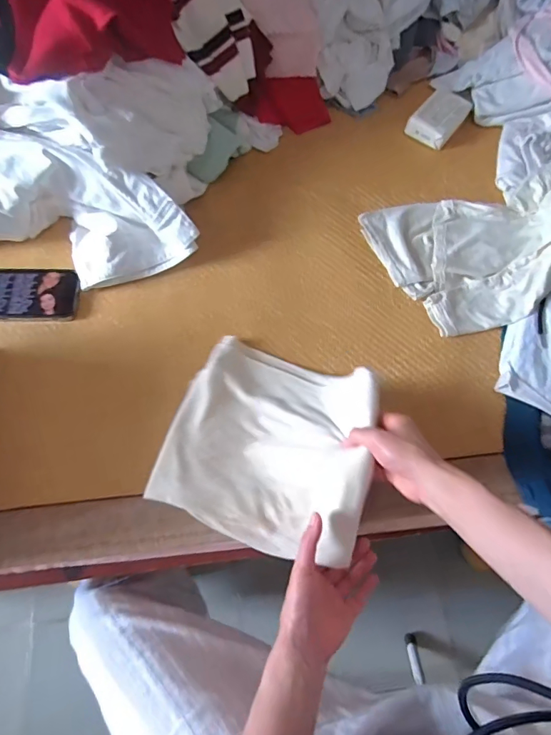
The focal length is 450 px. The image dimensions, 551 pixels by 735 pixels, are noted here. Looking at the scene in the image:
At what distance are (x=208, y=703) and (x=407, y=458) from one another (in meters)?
0.298

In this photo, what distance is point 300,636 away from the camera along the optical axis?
1.305 feet

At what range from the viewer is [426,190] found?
68.8cm

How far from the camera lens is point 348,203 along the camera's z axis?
2.224 ft

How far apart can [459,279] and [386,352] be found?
0.156m

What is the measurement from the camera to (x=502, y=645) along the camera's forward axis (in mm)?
503

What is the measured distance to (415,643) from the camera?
0.862 metres

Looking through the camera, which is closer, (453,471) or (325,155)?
(453,471)

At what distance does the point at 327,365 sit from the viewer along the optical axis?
1.878 ft

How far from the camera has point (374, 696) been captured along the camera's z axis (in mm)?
463

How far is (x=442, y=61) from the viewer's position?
30.08 inches

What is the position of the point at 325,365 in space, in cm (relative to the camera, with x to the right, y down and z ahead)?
(6.4, -0.3, 57.3)

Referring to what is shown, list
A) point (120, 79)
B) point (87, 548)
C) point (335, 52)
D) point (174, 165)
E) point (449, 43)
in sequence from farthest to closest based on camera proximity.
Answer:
point (449, 43) > point (335, 52) > point (174, 165) > point (120, 79) > point (87, 548)

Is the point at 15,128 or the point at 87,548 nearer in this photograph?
the point at 87,548

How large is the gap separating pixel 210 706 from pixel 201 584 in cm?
64.5

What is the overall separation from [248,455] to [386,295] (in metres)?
0.292

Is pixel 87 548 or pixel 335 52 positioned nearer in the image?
pixel 87 548

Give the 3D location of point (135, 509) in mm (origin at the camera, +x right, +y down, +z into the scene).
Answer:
(-158, 161, 505)

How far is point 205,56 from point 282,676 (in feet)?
2.399

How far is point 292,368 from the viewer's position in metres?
0.560

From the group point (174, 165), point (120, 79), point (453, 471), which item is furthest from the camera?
point (174, 165)

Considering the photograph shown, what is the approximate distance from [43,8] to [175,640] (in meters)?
0.697

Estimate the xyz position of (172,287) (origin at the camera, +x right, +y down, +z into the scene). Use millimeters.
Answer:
(-140, -109, 604)
